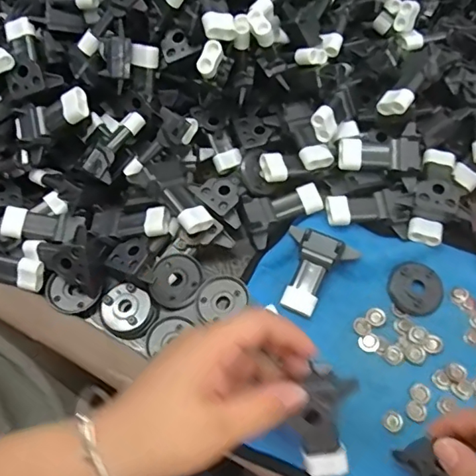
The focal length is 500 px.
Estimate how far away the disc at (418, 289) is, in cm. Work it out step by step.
Opposite edges: (387, 289), (443, 289)
Physical span ≈ 4.3 cm
Span in the image = 443 - 387 = 56 px
Depth = focal length · physical span / span in the image = 500 · 4.3 / 56 = 38.4 cm
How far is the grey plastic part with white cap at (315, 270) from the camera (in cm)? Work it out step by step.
Opposite edges: (327, 235), (292, 311)
Physical span ≈ 6.4 cm
Span in the image = √((327 - 292)² + (311 - 235)²) = 84 px
Depth = focal length · physical span / span in the image = 500 · 6.4 / 84 = 38.1 cm
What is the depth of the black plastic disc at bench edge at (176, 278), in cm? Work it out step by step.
Opposite edges: (176, 253), (175, 309)
Physical span ≈ 4.4 cm
Span in the image = √((176 - 175)² + (309 - 253)²) = 56 px
Depth = focal length · physical span / span in the image = 500 · 4.4 / 56 = 39.3 cm
